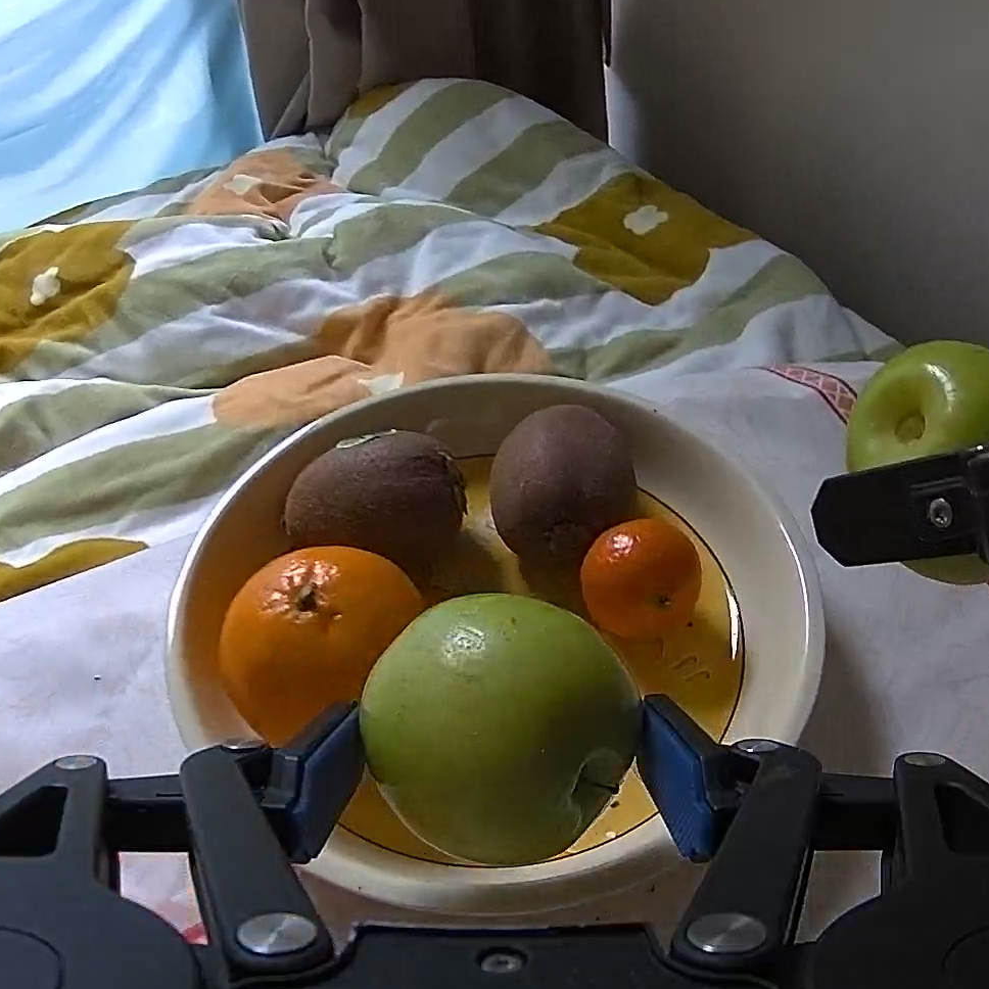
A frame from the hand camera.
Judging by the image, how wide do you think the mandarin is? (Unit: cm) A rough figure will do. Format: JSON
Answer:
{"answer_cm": 4}
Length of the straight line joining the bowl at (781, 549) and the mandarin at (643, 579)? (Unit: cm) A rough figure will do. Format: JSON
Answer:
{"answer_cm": 5}
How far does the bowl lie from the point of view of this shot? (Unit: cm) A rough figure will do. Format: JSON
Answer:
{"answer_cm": 23}
